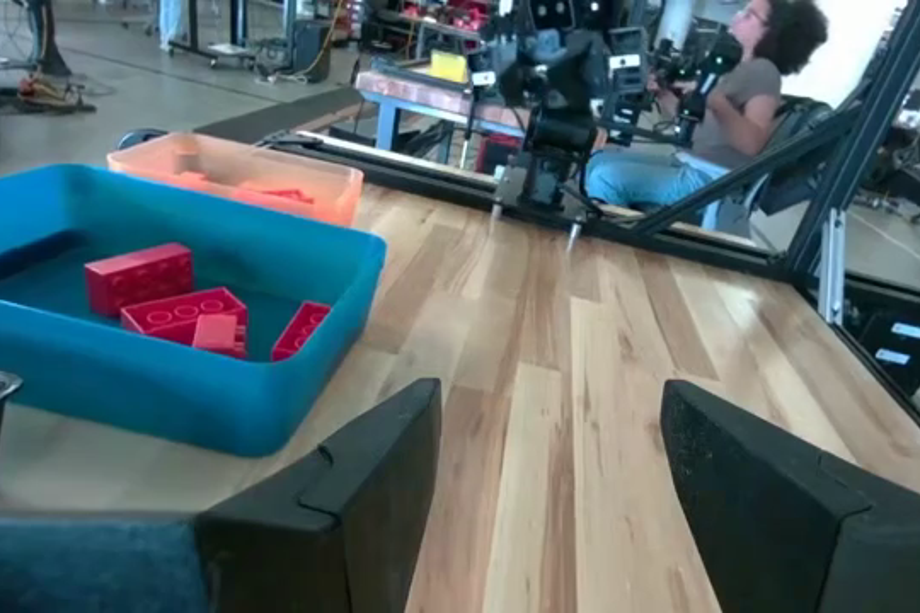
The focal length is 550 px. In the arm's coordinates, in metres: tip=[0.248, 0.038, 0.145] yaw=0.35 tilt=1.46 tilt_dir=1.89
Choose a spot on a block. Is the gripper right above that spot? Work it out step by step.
Block: at (145, 274)
Spot straight below the gripper: below the picture
Error right in the picture: about -0.239 m
Error up in the picture: about 0.255 m
Picture right, in the arm's axes = (cos(yaw), sin(yaw)) = (cos(0.35), sin(0.35)) = (0.939, 0.343)
Picture up, in the arm's axes = (-sin(yaw), cos(yaw)) = (-0.343, 0.939)
Move = error right * picture right + error up * picture up = -0.239 * (0.939, 0.343) + 0.255 * (-0.343, 0.939) = (-0.312, 0.157) m
Goal = tip + move = (0.248, 0.038) + (-0.312, 0.157) = (-0.064, 0.195) m
Length of the move = sqrt((-0.312)^2 + 0.157^2) = 0.349 m
Lined up (within 0.02 m)? 0.349 >= 0.02, so no
